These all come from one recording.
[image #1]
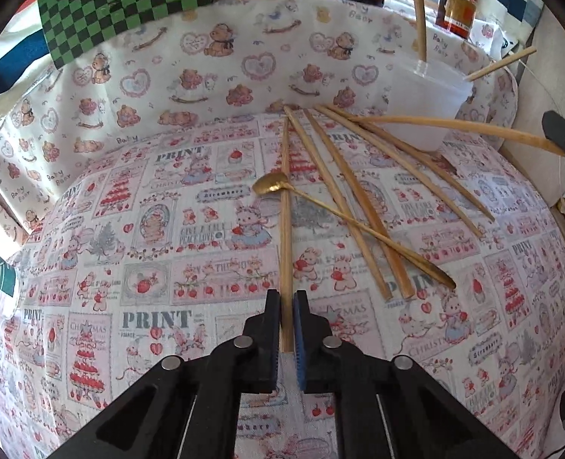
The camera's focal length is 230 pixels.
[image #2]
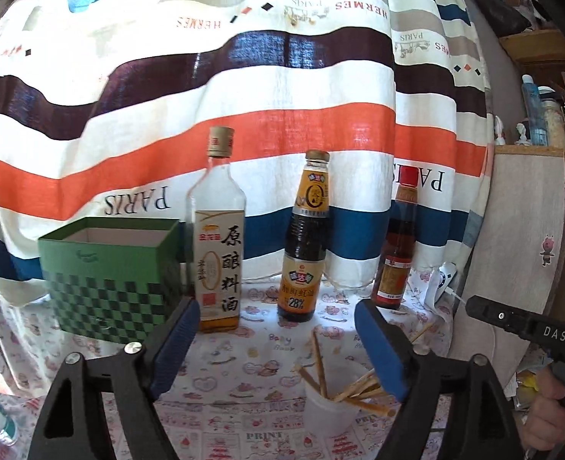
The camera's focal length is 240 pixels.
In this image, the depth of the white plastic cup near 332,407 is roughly 22.3 centimeters.
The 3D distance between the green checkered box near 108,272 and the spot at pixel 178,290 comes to 11.4 centimeters.
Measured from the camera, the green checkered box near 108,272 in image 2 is 19.3 centimeters away.
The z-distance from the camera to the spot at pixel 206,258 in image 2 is 25.5 centimeters.
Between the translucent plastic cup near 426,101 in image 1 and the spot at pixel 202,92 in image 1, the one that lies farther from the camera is the spot at pixel 202,92 in image 1.
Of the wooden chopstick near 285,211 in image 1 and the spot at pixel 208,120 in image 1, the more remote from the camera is the spot at pixel 208,120 in image 1.
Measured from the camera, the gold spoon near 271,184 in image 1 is 17.8 centimeters away.
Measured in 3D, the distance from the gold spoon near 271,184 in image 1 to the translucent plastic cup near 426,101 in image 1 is 18.1 centimeters.
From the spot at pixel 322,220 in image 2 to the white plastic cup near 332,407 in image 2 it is 24.6 centimeters.
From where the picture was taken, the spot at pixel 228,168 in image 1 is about 20.0 centimeters away.
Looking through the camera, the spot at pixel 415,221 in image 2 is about 36.8 centimeters away.
